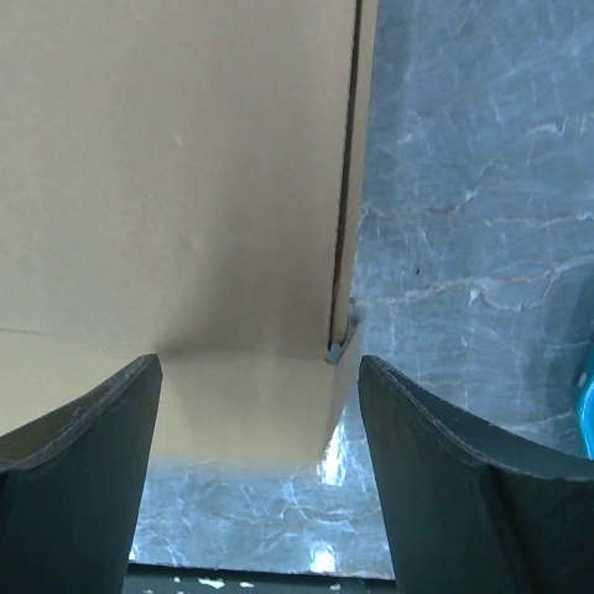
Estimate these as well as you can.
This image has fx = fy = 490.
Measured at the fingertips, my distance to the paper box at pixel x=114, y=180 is 7.5 cm.
